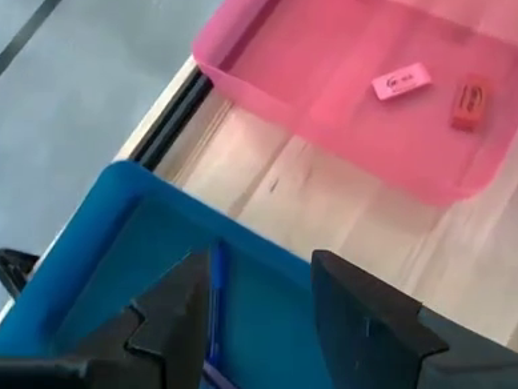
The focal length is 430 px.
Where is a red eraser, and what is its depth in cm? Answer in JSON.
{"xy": [474, 91], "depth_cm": 36.8}
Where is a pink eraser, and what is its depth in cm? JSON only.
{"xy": [406, 79], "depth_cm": 38.4}
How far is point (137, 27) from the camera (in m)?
1.60
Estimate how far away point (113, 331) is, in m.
0.07
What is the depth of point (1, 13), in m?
1.79
